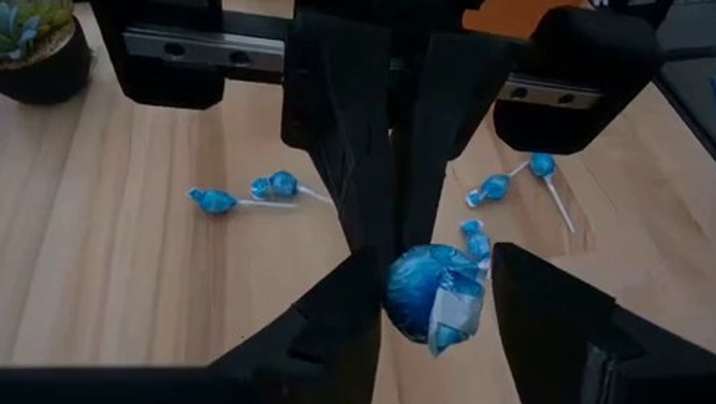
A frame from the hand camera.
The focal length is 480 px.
- Kindly provide the distance between the surface at [191, 194] and the surface at [182, 115]. (Unit: mm) Leave out the unit.
= 114
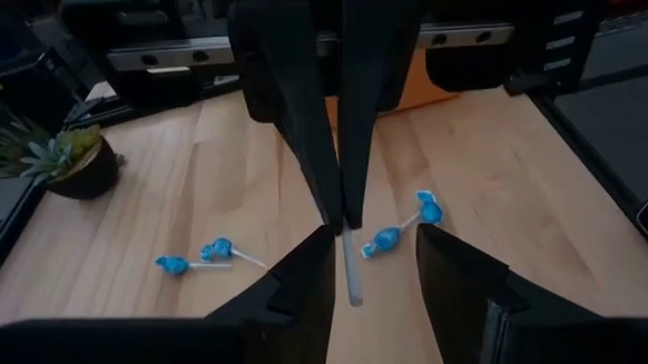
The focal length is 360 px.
- Kindly provide the distance between the surface at [247, 282] and the surface at [302, 192]. (Unit: mm) Leave out the unit.
= 123
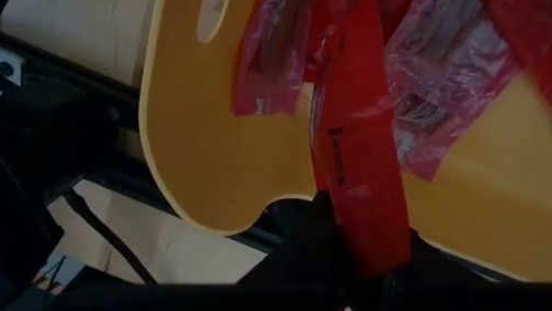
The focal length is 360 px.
- Kindly provide the distance between the surface at [485, 145] and the surface at [375, 168]. (Unit: mm) Leave out the unit.
= 179
